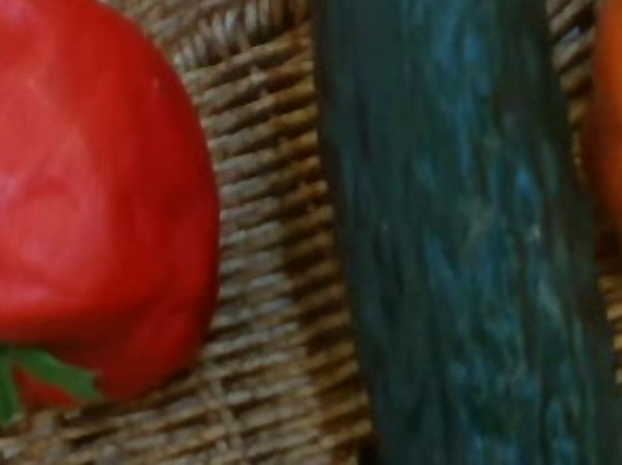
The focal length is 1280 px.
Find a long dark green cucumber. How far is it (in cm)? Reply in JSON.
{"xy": [464, 233], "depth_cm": 14.7}
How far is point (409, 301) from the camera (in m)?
0.150
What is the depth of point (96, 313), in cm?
18.7
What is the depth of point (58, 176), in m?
0.184
